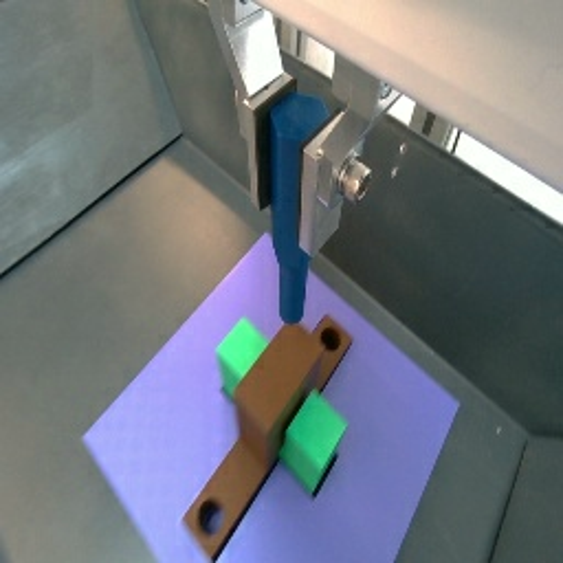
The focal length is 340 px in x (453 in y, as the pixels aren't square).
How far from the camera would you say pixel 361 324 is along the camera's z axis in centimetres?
33.6

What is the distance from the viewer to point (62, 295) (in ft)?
1.332

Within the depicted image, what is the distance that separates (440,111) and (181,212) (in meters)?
0.436

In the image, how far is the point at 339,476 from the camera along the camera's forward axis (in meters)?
0.274

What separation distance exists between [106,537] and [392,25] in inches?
13.89

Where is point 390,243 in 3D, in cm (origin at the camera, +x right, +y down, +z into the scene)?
(12.6, -3.1, 37.6)

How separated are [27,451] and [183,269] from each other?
20.9cm

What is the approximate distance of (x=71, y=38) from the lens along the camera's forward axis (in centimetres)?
45.8

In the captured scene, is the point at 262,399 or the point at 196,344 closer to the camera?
the point at 262,399

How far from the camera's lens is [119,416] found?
0.290 meters

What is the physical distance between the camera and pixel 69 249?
43.7 cm

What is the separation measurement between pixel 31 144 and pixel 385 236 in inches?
17.45

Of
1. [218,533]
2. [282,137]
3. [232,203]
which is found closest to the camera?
[282,137]

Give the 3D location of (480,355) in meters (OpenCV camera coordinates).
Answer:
(0.212, 0.057, 0.352)

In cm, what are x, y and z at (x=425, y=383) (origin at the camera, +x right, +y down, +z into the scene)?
(13.7, 7.0, 31.0)

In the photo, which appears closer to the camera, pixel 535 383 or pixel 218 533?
pixel 218 533

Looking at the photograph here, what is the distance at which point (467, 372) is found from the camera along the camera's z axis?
367 mm

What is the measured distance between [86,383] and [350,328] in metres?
0.277

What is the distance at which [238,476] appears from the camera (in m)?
0.263

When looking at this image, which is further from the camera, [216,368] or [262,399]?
[216,368]

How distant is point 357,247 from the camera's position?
1.328ft

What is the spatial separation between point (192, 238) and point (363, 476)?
0.297 meters

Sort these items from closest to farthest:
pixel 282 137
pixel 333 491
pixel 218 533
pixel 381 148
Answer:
pixel 282 137
pixel 218 533
pixel 333 491
pixel 381 148
